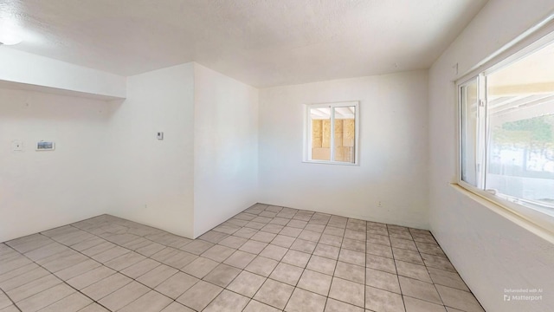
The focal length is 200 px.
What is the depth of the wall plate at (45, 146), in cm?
317.5
